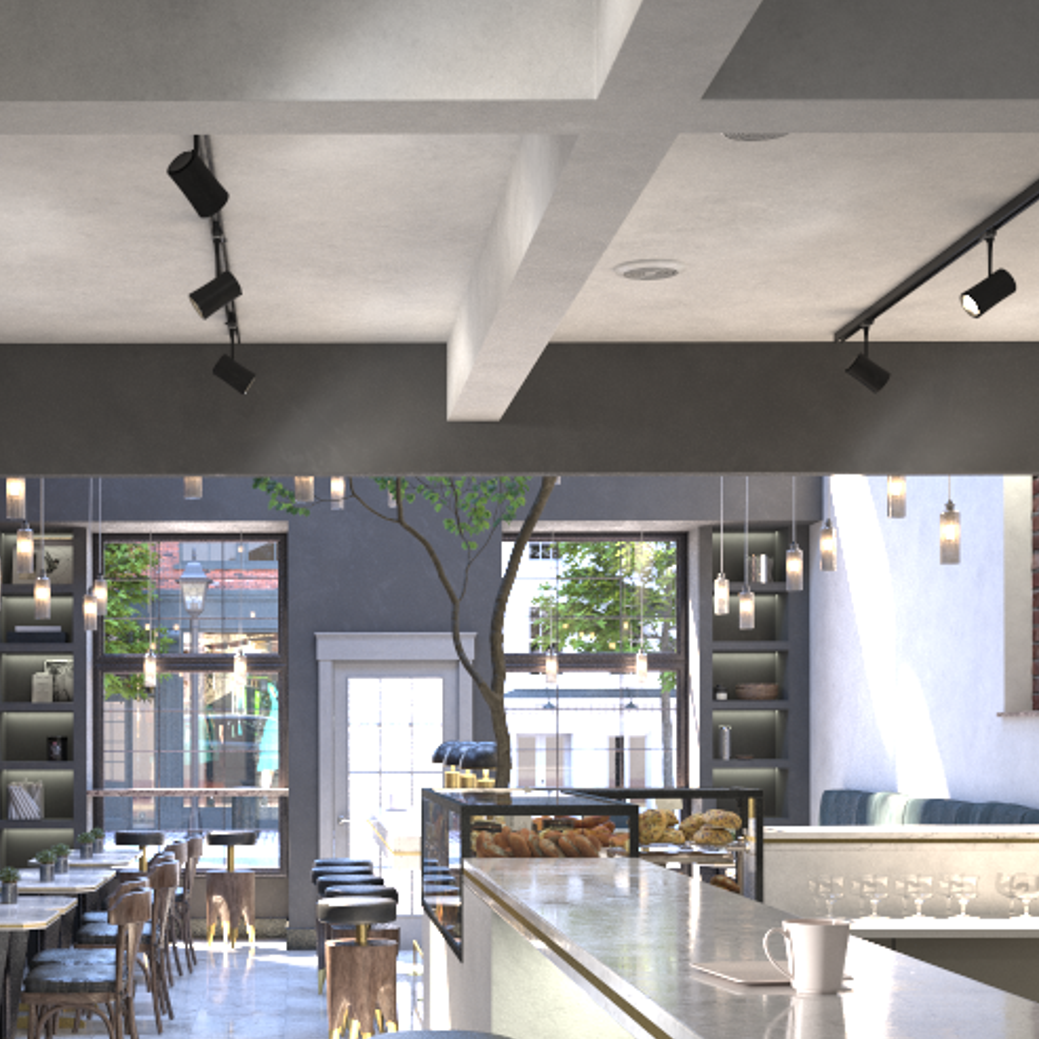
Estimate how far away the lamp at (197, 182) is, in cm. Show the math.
Opposite edges: (181, 152), (213, 216)
Physical span: about 16.7 cm
Span in the image = sqrt((213 - 181)^2 + (216 - 152)^2) = 72 px
Focal length: about 1870 px
Depth = focal length * physical span / span in the image = 1870 * 16.7 / 72 = 433.7 cm
